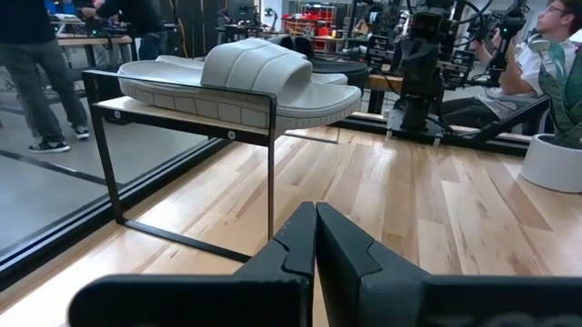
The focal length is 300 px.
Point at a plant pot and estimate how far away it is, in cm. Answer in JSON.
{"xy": [552, 163], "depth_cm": 49.4}
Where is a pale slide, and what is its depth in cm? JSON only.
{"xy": [249, 66], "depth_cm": 24.8}
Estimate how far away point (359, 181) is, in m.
0.494
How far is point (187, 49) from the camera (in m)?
4.294
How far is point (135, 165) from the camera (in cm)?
237.8
